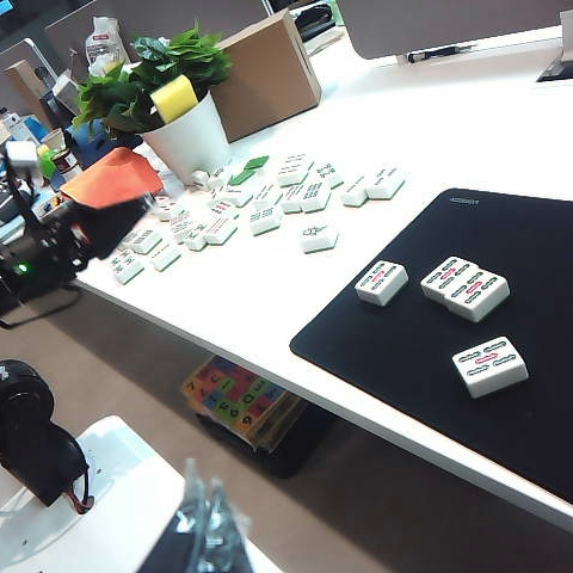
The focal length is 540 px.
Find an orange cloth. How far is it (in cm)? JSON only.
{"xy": [121, 178], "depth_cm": 102.2}
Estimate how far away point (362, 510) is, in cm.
120.8
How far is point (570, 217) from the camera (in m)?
0.525
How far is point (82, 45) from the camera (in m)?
1.577
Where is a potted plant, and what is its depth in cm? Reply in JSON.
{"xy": [190, 143], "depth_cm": 97.5}
